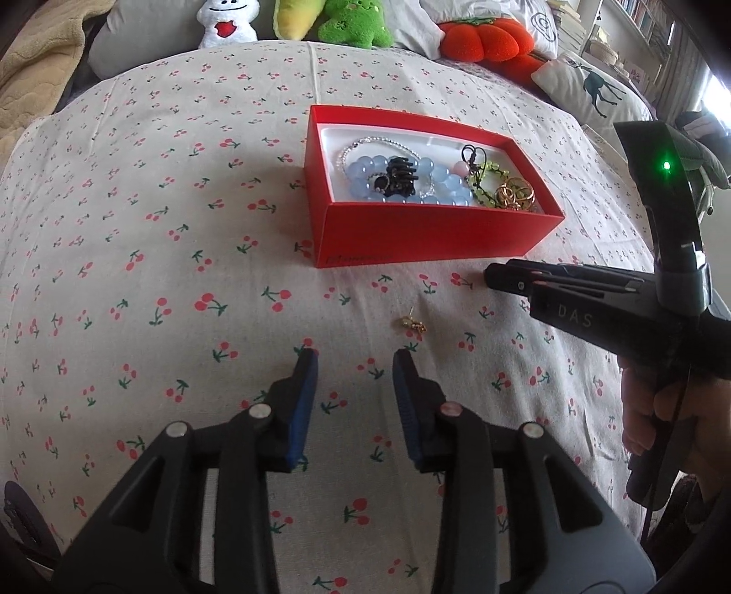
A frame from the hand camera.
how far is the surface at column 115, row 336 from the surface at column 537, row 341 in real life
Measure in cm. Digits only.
26.1
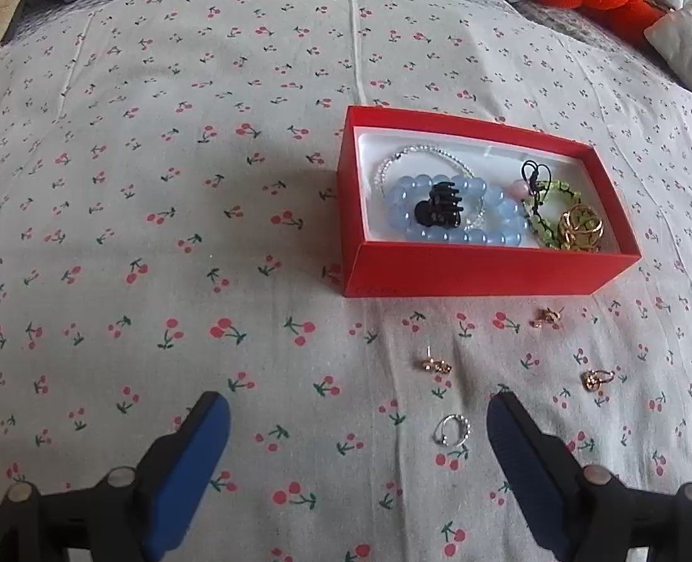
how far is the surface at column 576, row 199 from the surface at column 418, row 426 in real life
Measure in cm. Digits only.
17.9
